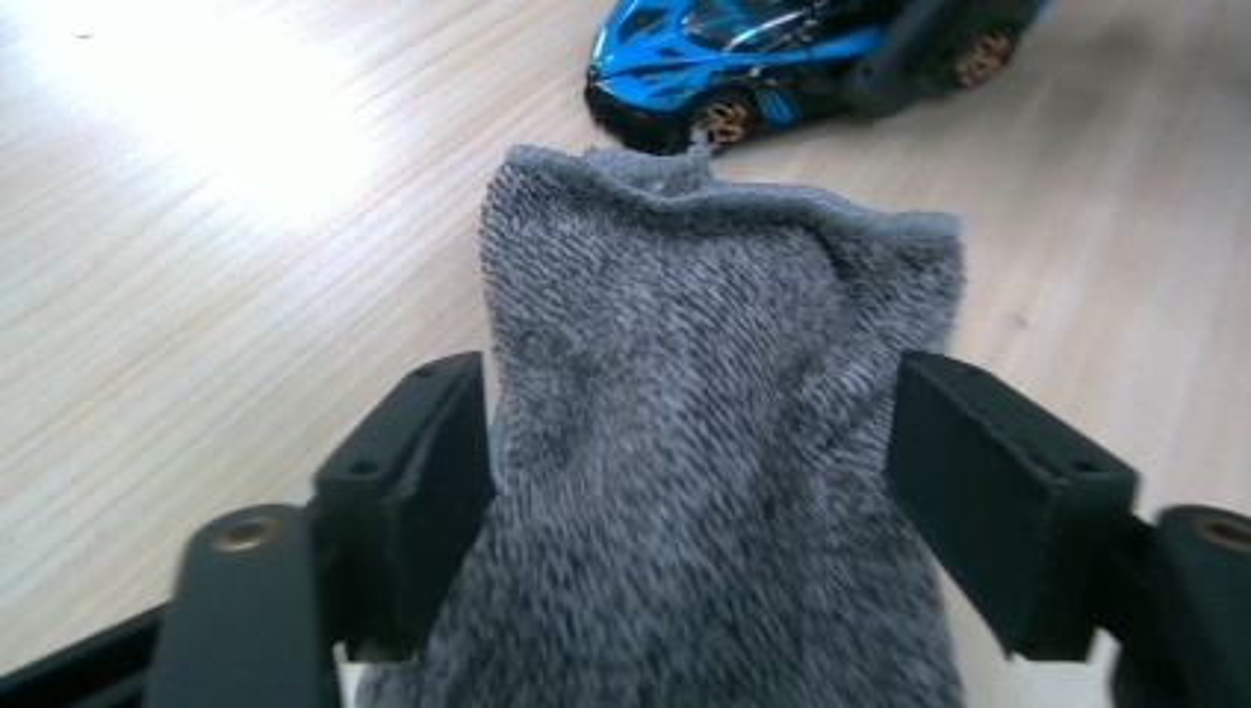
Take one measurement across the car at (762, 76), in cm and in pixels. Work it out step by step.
Actual span ~ 13.8 cm
Edge pixels: (585, 76), (989, 76)
Span in pixels = 989 - 585 = 404 px
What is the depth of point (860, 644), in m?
0.10
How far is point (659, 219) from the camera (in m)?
0.16
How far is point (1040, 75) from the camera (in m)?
0.23
